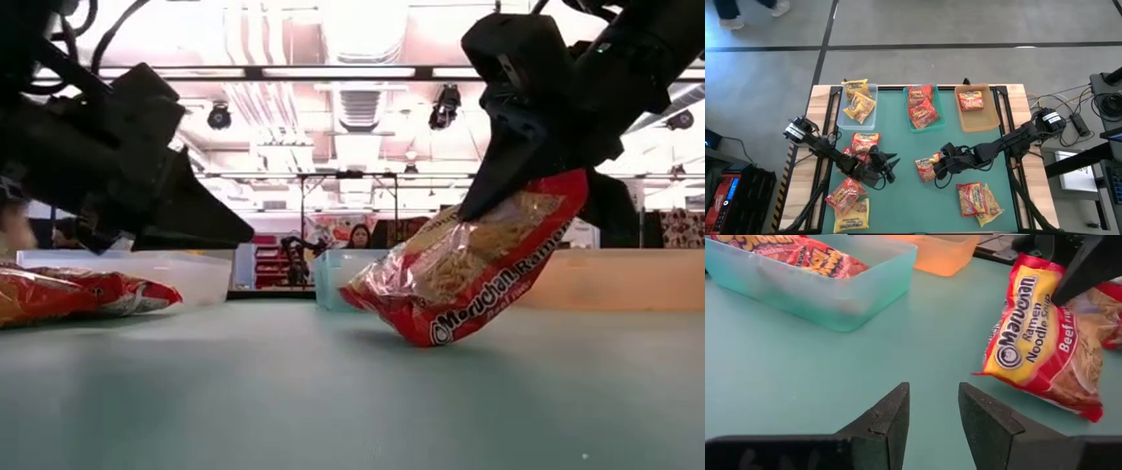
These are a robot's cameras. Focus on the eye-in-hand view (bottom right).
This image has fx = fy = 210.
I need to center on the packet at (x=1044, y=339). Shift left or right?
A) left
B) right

B

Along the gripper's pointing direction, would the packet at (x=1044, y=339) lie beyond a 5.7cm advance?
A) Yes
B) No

A

